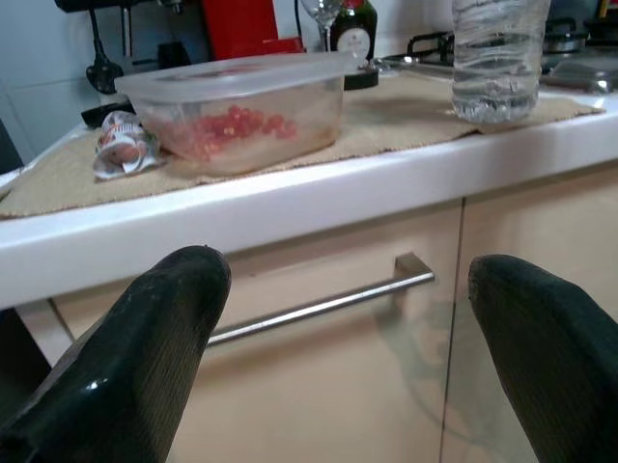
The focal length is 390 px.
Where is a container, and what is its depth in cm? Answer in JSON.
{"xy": [243, 115], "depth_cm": 21.8}
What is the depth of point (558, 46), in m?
0.489
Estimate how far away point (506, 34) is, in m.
0.257
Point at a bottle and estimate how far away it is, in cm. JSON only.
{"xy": [352, 31], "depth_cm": 63.7}
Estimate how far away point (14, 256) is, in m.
0.195
